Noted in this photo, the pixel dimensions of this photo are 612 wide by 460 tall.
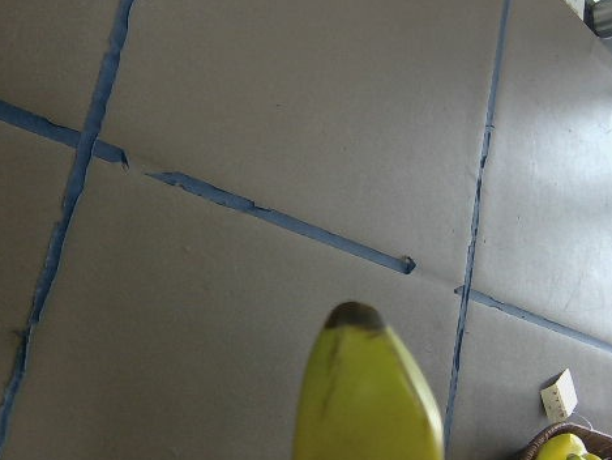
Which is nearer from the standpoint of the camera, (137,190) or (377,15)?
(137,190)

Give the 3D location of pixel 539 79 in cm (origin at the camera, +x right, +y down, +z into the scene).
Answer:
(27.2, -17.6, 71.1)

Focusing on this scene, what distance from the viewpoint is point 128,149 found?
36.1 centimetres

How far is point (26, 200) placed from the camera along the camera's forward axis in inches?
12.65

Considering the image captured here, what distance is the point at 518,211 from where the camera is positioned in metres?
0.670

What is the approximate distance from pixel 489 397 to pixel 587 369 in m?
0.223

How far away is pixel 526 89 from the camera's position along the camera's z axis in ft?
2.260

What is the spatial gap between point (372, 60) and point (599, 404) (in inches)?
21.97

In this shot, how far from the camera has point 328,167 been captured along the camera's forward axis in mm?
475

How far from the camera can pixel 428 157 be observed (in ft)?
1.849

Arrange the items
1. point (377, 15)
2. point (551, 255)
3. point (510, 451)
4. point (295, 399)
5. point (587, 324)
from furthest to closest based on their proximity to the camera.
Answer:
1. point (587, 324)
2. point (551, 255)
3. point (510, 451)
4. point (377, 15)
5. point (295, 399)

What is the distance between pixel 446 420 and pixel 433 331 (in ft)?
0.279

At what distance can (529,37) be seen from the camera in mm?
697

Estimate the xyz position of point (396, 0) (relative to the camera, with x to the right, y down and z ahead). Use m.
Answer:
(0.080, -0.204, 0.537)

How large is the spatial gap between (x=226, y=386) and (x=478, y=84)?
0.404 metres

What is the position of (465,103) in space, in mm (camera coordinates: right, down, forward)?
(158, -125, 605)

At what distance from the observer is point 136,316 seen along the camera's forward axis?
36.3cm

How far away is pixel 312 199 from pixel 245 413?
0.162m

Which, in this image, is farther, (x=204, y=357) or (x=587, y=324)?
(x=587, y=324)

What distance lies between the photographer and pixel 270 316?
17.05 inches

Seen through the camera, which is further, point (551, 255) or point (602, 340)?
point (602, 340)

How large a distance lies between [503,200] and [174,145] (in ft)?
1.295

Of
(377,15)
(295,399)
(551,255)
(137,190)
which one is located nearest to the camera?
(137,190)
